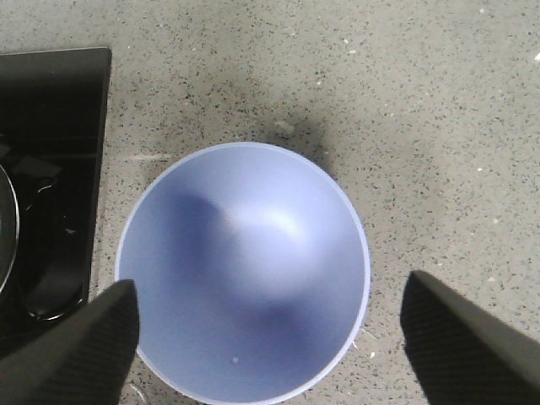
For alignment with the light blue bowl at x=242, y=252, the direction of travel is left.
Moving straight along its axis, the tool tip reaches the level of the light blue bowl at x=242, y=252 after 0.17m.
